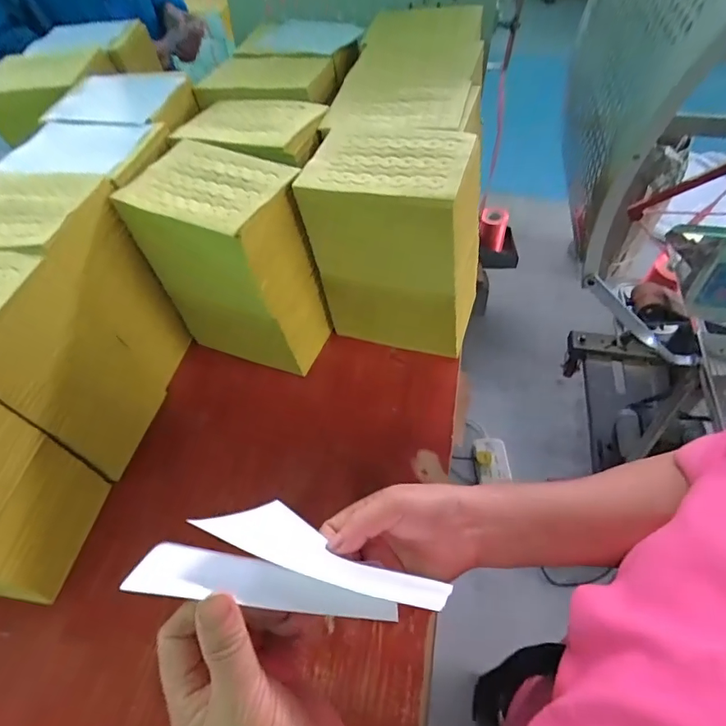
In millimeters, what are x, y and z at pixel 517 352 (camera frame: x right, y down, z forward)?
(640, -42, 1917)

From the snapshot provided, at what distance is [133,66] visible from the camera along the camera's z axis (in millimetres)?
726

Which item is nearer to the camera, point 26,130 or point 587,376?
point 26,130

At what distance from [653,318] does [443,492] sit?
923 mm

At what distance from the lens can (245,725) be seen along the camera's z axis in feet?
0.740

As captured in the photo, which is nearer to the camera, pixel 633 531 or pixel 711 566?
pixel 711 566

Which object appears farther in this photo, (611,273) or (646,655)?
(611,273)

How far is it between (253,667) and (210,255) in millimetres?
363

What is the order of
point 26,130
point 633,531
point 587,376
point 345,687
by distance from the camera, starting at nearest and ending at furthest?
1. point 633,531
2. point 345,687
3. point 26,130
4. point 587,376

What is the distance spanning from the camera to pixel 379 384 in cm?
55.8

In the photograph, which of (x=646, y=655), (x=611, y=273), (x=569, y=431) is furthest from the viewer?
(x=611, y=273)

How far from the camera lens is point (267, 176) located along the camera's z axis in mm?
462

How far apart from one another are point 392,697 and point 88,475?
356 millimetres

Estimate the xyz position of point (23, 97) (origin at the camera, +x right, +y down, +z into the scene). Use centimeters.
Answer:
(-45.6, -35.7, 62.3)

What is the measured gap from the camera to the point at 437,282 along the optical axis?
506 millimetres

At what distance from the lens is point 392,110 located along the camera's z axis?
52.4cm

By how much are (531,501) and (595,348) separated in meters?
1.193

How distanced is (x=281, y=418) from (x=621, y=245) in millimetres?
1697

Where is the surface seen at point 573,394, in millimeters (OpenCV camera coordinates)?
(700, 105, 1541)

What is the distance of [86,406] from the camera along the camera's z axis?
472 mm

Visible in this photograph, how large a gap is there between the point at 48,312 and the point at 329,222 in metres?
0.274

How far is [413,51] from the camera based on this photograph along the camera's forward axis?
755 mm

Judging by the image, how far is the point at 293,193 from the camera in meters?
0.458
